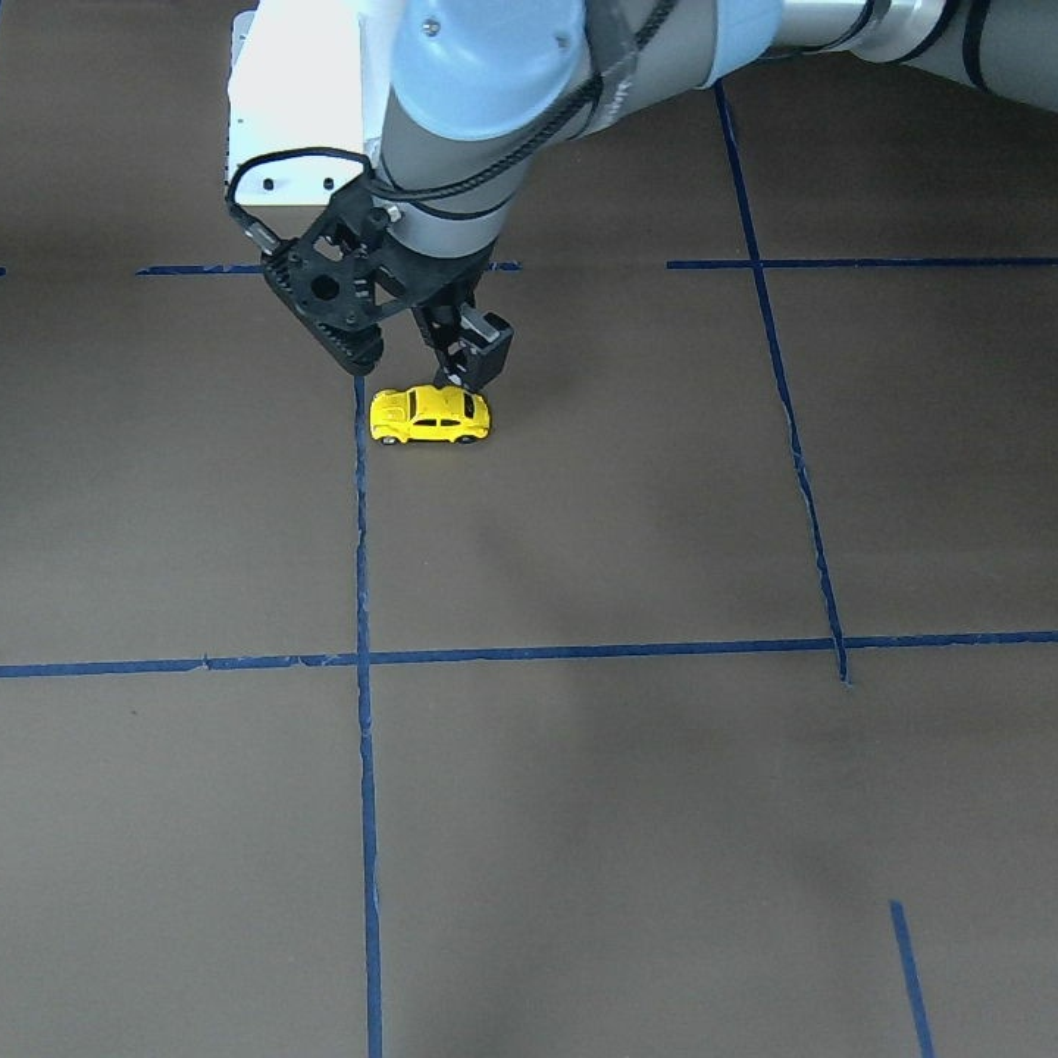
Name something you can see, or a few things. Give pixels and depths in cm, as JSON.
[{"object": "yellow beetle toy car", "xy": [413, 413], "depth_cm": 89.7}]
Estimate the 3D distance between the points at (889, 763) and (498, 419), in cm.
43.6
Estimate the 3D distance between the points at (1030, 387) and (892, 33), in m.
0.42
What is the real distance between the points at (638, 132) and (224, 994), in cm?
91.5
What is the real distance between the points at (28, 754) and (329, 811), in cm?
23.9
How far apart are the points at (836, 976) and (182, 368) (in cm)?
73.9
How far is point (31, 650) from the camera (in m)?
0.82
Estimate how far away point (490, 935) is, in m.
0.75
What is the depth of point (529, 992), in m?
0.74
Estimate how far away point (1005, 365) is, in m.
0.98
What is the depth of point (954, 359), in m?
0.98
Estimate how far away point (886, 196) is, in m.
1.06
